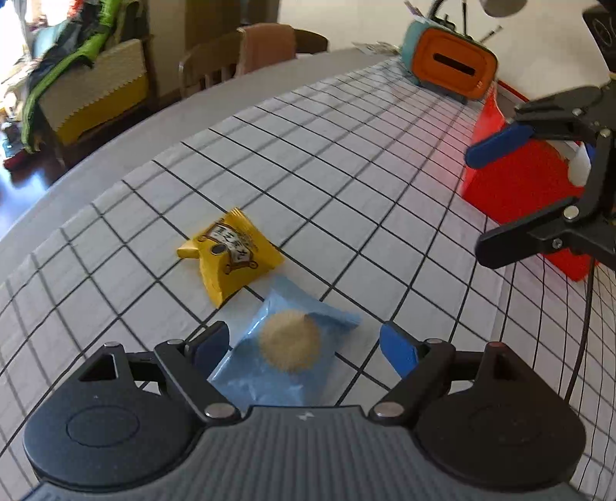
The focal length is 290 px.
The distance from the camera to pixel <374, 365> is 17.0 cm.
As far as I can tell, the pale-blue plastic cookie packet at <283, 353> is 15.1 cm from the camera.
Pixel <520, 334> has a depth from the camera of 19.5 cm.
